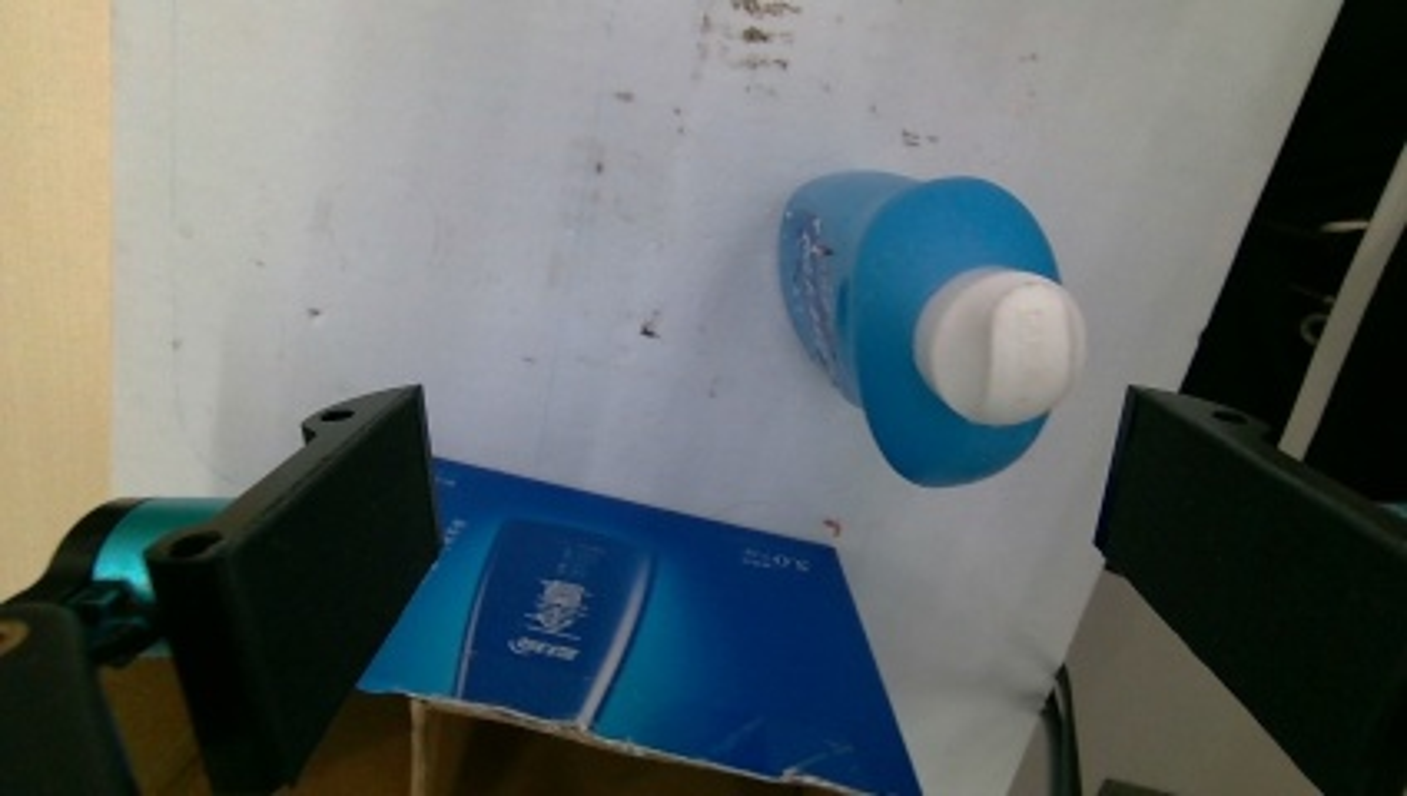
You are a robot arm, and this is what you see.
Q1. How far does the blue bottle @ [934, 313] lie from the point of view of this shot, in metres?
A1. 0.154 metres from the camera.

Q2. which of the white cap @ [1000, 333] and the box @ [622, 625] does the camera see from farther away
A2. The box is more distant.

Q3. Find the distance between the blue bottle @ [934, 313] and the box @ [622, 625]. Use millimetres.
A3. Roughly 164 millimetres.

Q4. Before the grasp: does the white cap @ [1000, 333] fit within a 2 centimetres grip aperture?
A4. No

